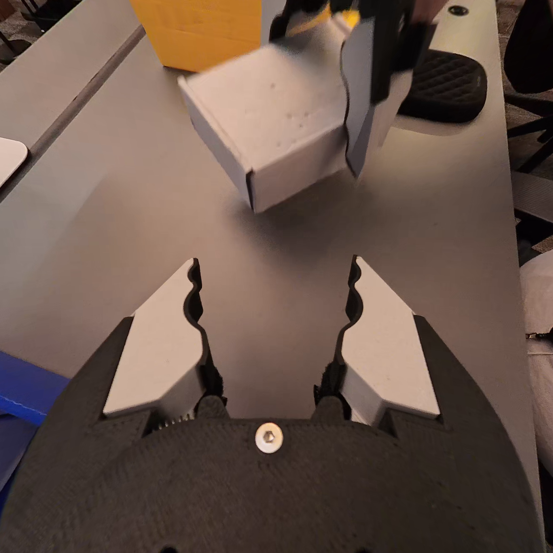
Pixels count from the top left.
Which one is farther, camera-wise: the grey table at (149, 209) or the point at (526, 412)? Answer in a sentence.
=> In this photo, of the grey table at (149, 209) and the point at (526, 412), the more distant one is the grey table at (149, 209).
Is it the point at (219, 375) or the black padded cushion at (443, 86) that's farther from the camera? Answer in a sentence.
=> Comparing how far the point at (219, 375) and the black padded cushion at (443, 86) are from the camera, the farther is the black padded cushion at (443, 86).
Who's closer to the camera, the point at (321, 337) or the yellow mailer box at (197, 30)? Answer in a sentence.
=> Of the point at (321, 337) and the yellow mailer box at (197, 30), the lower depth value goes to the point at (321, 337).
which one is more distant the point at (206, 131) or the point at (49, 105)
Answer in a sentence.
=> Of the point at (206, 131) and the point at (49, 105), the camera is farther from the point at (49, 105).
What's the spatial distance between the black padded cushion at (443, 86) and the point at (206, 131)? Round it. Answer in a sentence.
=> The estimated distance from the point at (206, 131) to the black padded cushion at (443, 86) is 13 in.
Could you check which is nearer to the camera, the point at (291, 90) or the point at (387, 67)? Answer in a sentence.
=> Looking at the point at (291, 90) and the point at (387, 67), the camera sits closer to the point at (387, 67).
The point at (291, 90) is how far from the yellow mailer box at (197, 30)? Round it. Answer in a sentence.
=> The 3D distance between the yellow mailer box at (197, 30) and the point at (291, 90) comes to 9 in.
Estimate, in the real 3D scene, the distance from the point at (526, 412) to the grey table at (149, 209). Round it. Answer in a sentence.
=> From the point at (526, 412) to the grey table at (149, 209) it is 16 in.
